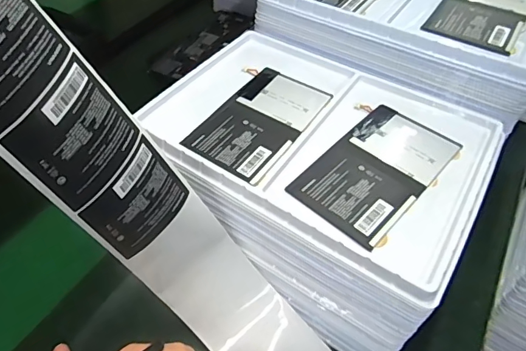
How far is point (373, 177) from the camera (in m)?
0.43
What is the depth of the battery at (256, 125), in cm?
48.1
